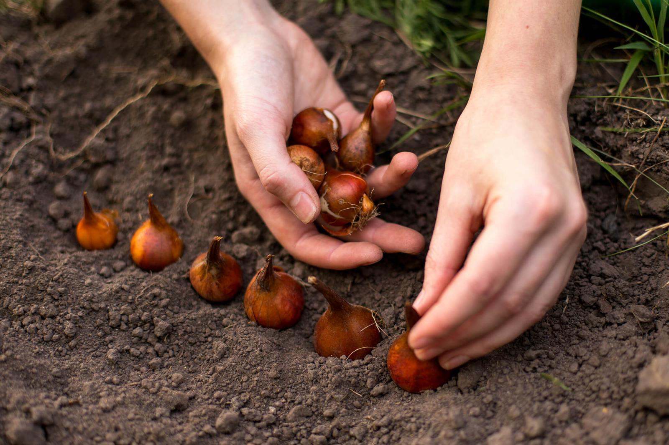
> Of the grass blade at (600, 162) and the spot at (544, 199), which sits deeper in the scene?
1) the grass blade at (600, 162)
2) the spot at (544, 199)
1) the grass blade at (600, 162)
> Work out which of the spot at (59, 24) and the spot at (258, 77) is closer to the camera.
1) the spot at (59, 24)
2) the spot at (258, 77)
2) the spot at (258, 77)
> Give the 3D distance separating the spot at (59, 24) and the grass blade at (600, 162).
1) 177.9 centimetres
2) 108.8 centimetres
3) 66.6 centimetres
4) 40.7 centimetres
4) 40.7 centimetres
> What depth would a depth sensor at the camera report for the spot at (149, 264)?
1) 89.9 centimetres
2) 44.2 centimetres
2) 44.2 centimetres
